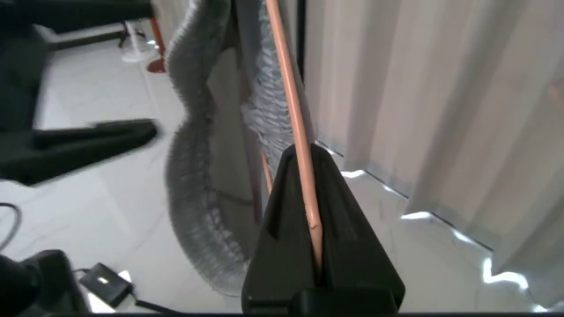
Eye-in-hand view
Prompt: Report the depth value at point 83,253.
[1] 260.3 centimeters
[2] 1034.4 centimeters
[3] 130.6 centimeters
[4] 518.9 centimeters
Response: [3]

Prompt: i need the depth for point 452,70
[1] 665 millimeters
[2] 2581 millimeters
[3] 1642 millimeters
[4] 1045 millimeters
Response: [4]

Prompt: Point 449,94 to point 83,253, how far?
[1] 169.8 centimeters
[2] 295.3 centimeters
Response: [1]

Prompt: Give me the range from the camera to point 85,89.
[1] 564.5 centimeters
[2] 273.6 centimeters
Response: [2]

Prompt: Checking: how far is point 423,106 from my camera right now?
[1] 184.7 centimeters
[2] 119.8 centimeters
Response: [2]

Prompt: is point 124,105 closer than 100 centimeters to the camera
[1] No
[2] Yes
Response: [1]

